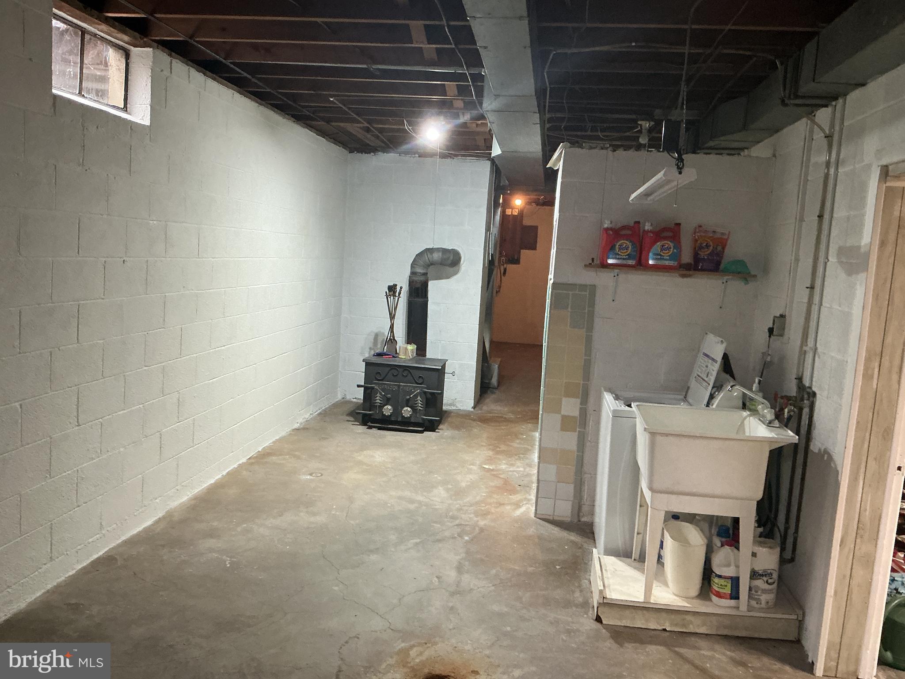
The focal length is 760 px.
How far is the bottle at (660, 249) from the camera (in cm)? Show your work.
Opposite edges: (674, 223), (674, 269)
True span ≈ 26.9 cm
Span in the image = 269 − 223 = 46 px
Distance from the camera = focal length × true span ÷ span in the image = 760 × 26.9 ÷ 46 = 444.4 cm
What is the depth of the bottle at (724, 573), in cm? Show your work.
Opposite edges: (726, 540), (726, 606)
True span ≈ 31.0 cm
Span in the image = 606 − 540 = 66 px
Distance from the camera = focal length × true span ÷ span in the image = 760 × 31.0 ÷ 66 = 357.0 cm
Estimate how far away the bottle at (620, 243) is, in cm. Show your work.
Opposite edges: (634, 221), (634, 266)
True span ≈ 26.8 cm
Span in the image = 266 − 221 = 45 px
Distance from the camera = focal length × true span ÷ span in the image = 760 × 26.8 ÷ 45 = 452.6 cm
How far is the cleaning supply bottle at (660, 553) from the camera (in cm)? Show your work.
Opposite edges: (677, 513), (658, 559)
True span ≈ 25.4 cm
Span in the image = √((677 − 658)² + (559 − 513)²) = 50 px
Distance from the camera = focal length × true span ÷ span in the image = 760 × 25.4 ÷ 50 = 386.1 cm
